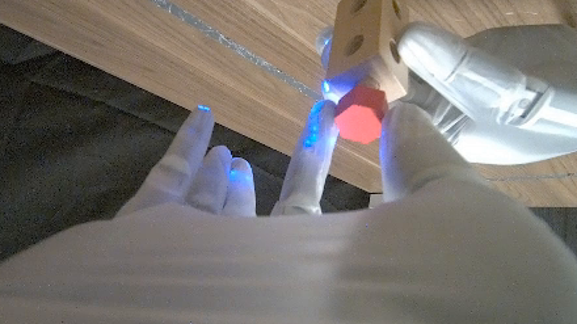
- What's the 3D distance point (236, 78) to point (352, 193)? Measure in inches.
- 23.0 inches.
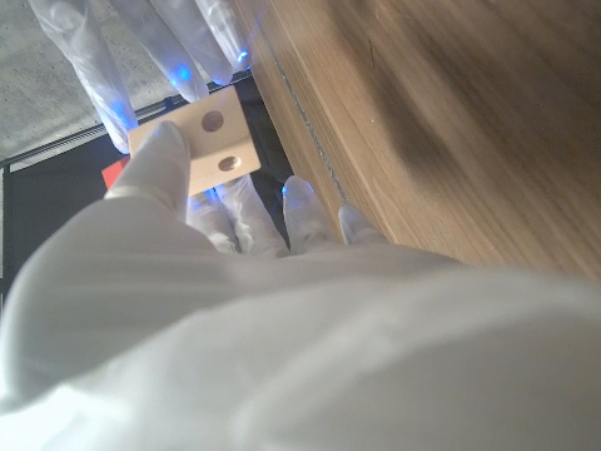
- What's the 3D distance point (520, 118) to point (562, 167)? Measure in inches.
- 1.0 inches.
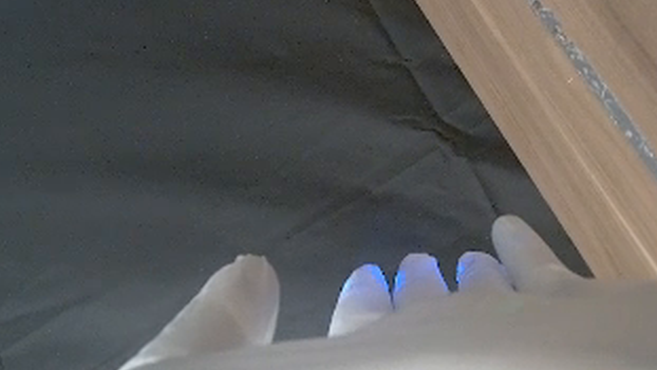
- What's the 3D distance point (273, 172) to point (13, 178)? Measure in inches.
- 16.1 inches.
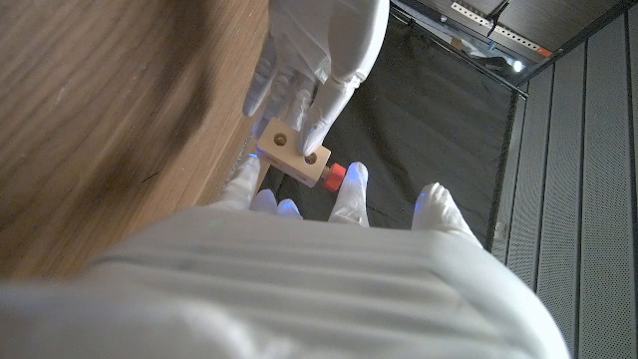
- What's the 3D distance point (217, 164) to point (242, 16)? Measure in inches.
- 7.7 inches.
